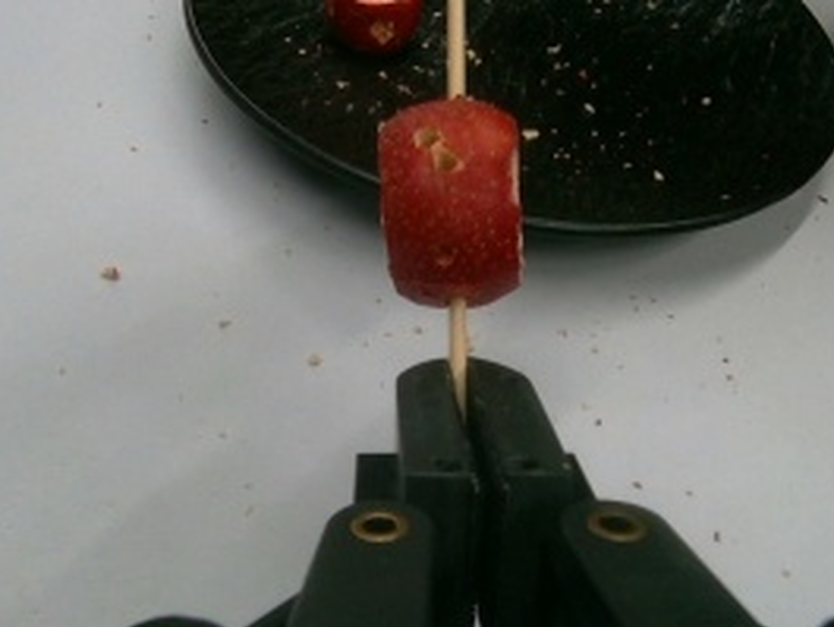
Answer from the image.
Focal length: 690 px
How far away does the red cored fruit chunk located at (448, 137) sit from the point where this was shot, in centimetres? Its depth is about 7.9 centimetres.
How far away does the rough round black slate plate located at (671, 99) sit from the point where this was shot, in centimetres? Its depth is about 21.7 centimetres.
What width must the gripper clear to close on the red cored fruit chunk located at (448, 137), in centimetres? Just about 1.6 centimetres.
